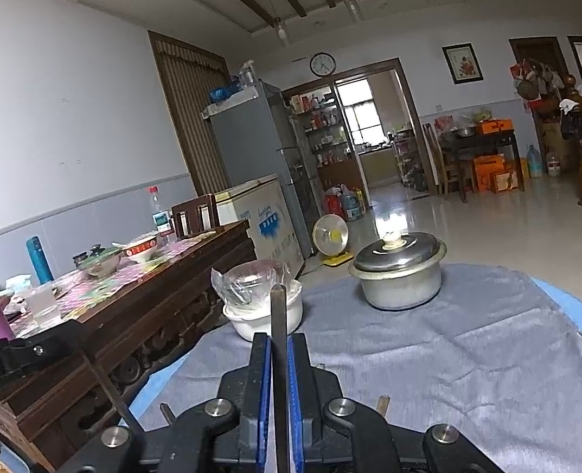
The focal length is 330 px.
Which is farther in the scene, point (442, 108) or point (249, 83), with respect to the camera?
point (442, 108)

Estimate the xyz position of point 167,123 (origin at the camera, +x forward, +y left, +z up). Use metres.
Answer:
(2.588, 1.033, 0.970)

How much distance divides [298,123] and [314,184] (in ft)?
3.145

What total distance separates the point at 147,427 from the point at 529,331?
67.0cm

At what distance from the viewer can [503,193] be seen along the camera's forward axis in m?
3.431

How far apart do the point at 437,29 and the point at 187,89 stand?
359.2cm

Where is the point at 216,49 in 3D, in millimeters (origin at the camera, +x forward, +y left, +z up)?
(3736, 922, 2430)

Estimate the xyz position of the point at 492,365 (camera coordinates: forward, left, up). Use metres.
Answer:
(0.399, -0.300, -0.185)

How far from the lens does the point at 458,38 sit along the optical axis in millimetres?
3744

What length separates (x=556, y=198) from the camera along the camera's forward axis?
104.59 inches

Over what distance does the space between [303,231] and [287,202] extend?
0.320 metres

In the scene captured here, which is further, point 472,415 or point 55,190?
point 55,190

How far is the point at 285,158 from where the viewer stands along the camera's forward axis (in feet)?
10.270

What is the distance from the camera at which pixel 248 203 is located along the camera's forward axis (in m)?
2.167

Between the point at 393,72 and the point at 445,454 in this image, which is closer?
the point at 445,454

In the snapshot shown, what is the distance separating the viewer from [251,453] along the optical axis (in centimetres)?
6.6

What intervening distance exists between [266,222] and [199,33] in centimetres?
245.2

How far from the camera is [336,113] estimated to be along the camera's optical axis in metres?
4.714

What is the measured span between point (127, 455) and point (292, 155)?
11.300ft

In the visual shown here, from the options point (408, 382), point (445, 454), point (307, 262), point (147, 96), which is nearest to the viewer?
point (445, 454)

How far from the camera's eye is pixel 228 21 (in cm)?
314.8

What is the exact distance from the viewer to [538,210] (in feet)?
8.325

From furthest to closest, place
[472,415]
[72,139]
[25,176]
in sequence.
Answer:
[72,139] > [25,176] > [472,415]
